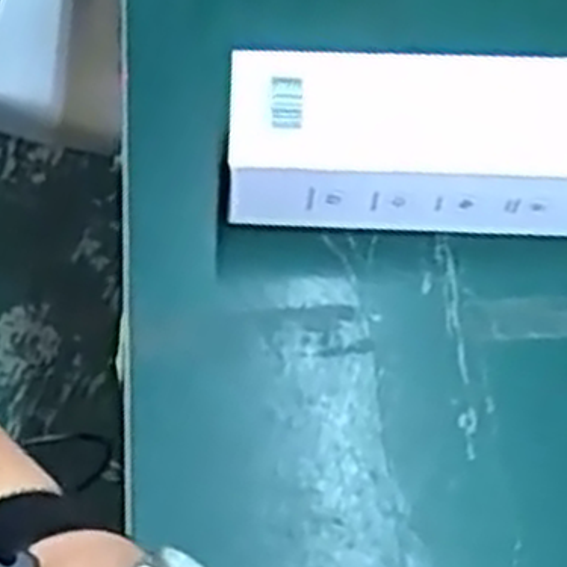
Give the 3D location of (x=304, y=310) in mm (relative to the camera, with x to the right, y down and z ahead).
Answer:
(9, 11, 472)

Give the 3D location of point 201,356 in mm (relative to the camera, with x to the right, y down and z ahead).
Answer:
(-32, 29, 454)

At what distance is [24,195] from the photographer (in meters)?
1.496

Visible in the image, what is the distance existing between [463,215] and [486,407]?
8.4cm

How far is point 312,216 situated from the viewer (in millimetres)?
488

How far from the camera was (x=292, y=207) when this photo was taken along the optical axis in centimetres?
48.5

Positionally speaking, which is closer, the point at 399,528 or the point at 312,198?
the point at 399,528

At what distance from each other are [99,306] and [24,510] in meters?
1.090

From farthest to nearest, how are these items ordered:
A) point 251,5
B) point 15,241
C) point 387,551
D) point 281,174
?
point 15,241
point 251,5
point 281,174
point 387,551

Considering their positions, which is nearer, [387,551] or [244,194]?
[387,551]

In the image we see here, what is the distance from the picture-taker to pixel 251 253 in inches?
19.43

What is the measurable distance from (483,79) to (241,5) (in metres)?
0.149

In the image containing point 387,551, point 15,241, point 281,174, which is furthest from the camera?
point 15,241

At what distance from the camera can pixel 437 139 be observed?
476 mm

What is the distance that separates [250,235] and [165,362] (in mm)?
74

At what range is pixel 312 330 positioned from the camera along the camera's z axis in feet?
1.535

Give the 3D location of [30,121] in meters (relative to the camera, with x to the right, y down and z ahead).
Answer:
(-0.221, -0.141, 1.013)

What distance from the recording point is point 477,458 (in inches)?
17.39

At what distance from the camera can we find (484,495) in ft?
1.416

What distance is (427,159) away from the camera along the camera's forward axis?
47.3 cm

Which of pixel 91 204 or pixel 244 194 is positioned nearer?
pixel 244 194

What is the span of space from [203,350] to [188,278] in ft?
0.122

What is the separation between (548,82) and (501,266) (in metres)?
0.078
